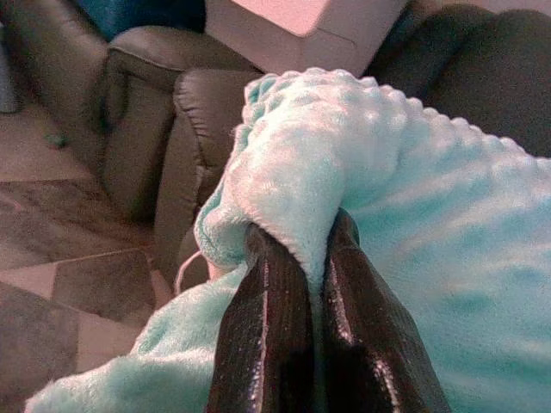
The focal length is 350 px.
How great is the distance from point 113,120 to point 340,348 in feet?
3.092

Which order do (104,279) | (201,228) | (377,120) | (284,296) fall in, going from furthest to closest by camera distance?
1. (104,279)
2. (377,120)
3. (201,228)
4. (284,296)

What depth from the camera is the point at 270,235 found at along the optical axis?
8.0cm

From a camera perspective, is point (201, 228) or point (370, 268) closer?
point (370, 268)

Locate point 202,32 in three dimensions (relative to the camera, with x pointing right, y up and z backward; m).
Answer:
(-0.191, 0.442, -0.889)

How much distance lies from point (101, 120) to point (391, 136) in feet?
3.021

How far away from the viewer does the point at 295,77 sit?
17.2 cm

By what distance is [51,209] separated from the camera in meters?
1.006

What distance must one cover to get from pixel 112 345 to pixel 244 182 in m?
0.916

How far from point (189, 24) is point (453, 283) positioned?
0.958 m

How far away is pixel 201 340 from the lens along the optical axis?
84mm

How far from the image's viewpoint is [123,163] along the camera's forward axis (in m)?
0.916

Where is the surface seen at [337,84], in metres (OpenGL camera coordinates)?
(0.026, 0.054, -0.155)

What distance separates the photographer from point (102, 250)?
3.218ft

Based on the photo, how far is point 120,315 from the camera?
891mm

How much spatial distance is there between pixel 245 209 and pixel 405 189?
0.228 ft

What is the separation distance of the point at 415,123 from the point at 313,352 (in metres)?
0.123

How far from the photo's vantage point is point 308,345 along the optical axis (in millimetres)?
61

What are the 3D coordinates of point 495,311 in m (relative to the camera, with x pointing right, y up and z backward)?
(0.062, -0.030, -0.100)

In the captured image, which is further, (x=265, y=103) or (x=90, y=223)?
(x=90, y=223)

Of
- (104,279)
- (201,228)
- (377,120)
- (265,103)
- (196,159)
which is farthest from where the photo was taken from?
(104,279)

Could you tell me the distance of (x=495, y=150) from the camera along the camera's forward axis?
169 millimetres

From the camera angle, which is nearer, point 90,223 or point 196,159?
point 196,159
